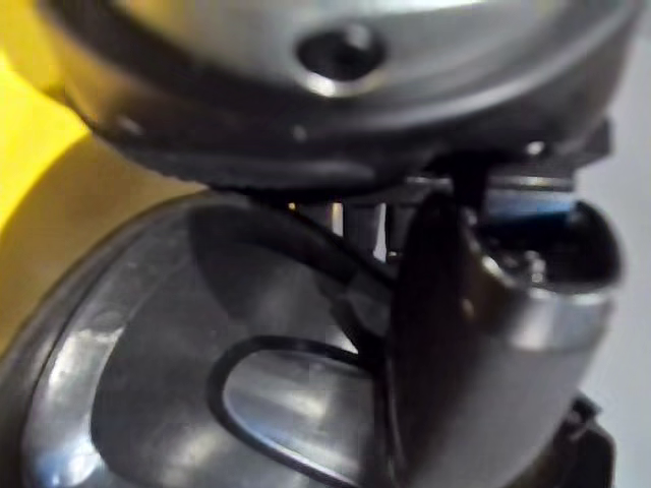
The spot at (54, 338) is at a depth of 83 mm.
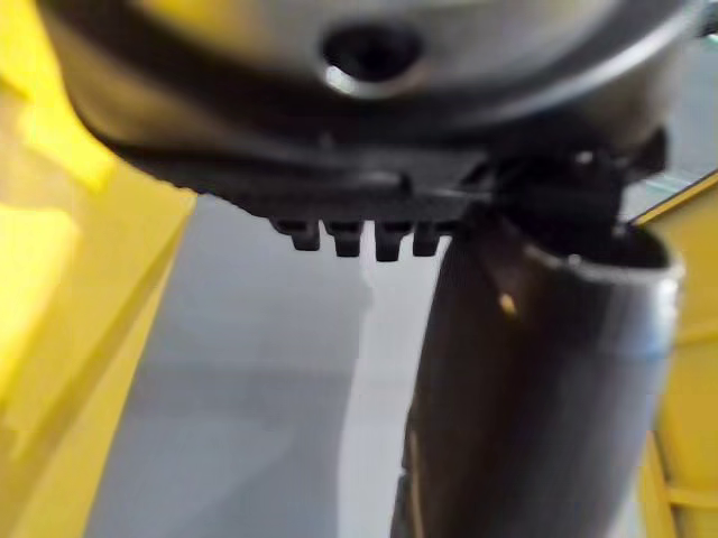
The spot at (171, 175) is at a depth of 51 mm.
